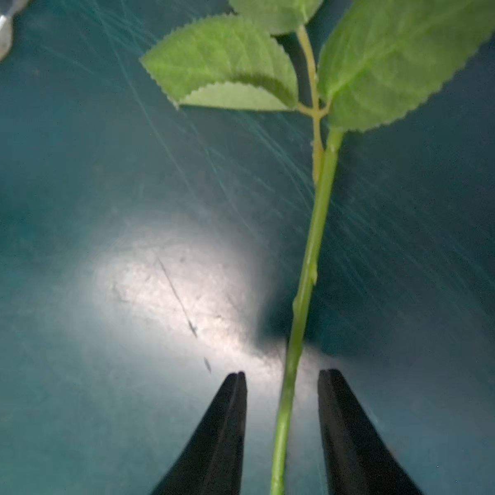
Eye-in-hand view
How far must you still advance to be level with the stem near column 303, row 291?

The stem near column 303, row 291 is 0.020 metres ahead.

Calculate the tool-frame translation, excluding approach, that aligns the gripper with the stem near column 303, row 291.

Shift 0.009 metres to the right and 0.025 metres up.

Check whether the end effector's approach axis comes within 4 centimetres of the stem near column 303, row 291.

yep

